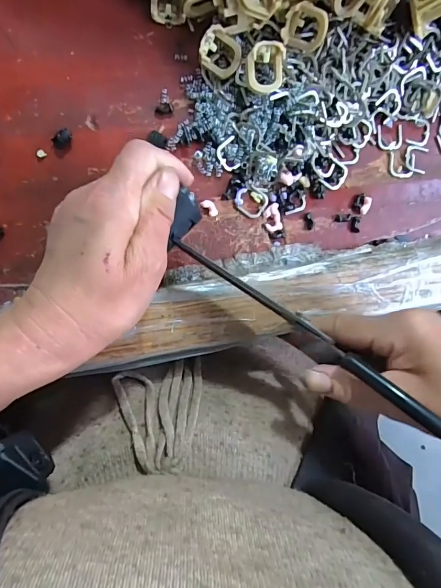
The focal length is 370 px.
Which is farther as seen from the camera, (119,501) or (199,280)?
(199,280)

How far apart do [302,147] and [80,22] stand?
15.3cm

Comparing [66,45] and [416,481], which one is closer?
[66,45]

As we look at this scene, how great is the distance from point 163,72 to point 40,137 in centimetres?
8.5

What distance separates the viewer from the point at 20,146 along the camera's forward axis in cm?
22.4

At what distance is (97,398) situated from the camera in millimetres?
246

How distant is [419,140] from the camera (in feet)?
0.87

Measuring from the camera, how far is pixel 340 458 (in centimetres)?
24.9

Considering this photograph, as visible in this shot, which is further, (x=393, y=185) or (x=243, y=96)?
(x=393, y=185)

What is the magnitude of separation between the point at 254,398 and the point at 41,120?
0.719 ft

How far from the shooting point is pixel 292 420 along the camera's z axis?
0.822 feet

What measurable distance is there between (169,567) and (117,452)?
0.11 m

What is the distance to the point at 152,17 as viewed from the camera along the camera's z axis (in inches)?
8.85

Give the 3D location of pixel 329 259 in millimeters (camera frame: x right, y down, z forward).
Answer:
(74, -23, 255)

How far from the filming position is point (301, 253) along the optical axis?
0.26 meters

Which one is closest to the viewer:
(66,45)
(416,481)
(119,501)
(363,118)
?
(119,501)

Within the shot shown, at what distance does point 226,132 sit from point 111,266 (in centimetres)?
12.6

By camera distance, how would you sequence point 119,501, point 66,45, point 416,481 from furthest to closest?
point 416,481, point 66,45, point 119,501

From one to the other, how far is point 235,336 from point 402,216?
0.490ft

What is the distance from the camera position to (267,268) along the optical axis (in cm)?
25.0

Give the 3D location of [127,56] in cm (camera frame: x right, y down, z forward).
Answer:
(-5.7, -14.5, 22.9)

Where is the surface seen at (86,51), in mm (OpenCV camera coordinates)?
(-81, -146, 225)

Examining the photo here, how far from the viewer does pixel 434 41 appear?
0.24 metres
